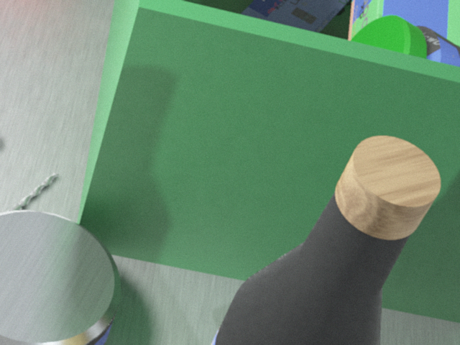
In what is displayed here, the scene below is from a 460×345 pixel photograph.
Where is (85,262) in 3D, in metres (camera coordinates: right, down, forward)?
(-0.071, 0.044, 0.544)

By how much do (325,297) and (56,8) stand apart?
1.281 feet

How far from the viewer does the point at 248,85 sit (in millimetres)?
502

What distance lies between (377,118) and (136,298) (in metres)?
0.163

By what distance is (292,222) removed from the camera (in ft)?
1.871

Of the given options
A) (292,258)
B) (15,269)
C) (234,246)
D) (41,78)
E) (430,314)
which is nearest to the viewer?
(292,258)

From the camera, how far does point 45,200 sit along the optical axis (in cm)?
60.8

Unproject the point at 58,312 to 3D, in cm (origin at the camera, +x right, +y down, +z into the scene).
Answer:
(-8.0, 6.6, 52.1)

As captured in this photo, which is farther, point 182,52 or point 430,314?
point 430,314

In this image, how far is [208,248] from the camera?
0.588 m

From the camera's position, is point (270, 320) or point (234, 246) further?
point (234, 246)

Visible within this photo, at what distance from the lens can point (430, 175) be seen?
1.177ft

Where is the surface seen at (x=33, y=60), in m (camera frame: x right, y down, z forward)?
(-0.120, -0.069, 0.677)

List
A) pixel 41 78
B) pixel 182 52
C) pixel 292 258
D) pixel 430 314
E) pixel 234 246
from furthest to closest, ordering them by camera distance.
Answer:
pixel 41 78 > pixel 430 314 > pixel 234 246 > pixel 182 52 > pixel 292 258

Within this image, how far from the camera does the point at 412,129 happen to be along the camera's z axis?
518mm

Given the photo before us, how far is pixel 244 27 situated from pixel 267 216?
0.123 metres

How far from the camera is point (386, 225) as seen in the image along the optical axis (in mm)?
353

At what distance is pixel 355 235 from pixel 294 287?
0.129 ft

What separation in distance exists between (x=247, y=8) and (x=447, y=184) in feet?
0.816

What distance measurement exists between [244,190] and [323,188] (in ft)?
0.129

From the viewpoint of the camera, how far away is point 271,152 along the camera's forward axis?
1.749ft

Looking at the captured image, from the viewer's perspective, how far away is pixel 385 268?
0.374 m
